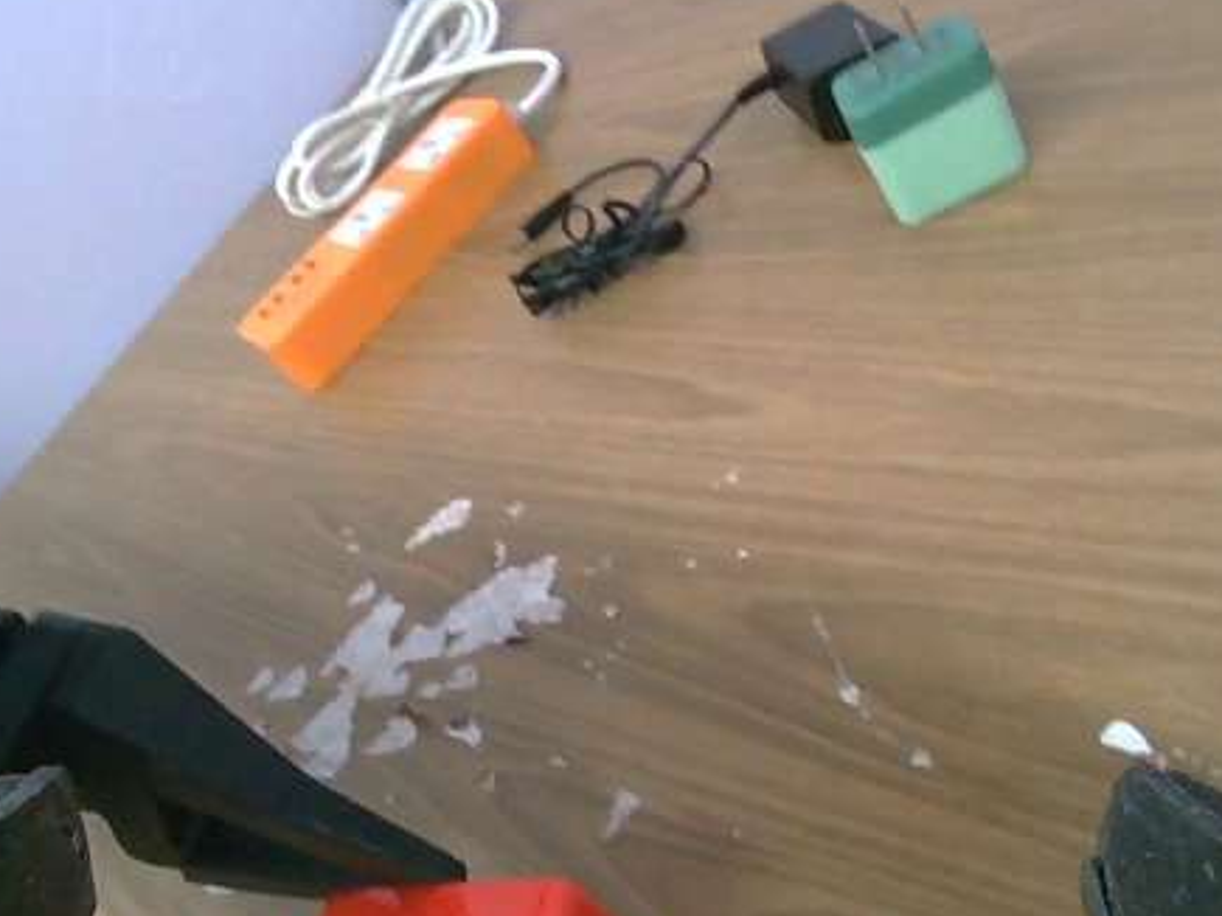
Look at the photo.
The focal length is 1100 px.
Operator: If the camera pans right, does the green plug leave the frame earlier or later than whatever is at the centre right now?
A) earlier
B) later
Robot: B
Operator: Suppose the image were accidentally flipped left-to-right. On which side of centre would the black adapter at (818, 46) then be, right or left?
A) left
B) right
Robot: A
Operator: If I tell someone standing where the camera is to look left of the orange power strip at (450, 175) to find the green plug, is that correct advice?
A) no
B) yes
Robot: A
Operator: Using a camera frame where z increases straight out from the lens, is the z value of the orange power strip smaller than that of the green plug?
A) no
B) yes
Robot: A
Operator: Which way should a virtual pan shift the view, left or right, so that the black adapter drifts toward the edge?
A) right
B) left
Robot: B
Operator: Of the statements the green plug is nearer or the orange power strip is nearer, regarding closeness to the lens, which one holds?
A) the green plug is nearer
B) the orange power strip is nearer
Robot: A
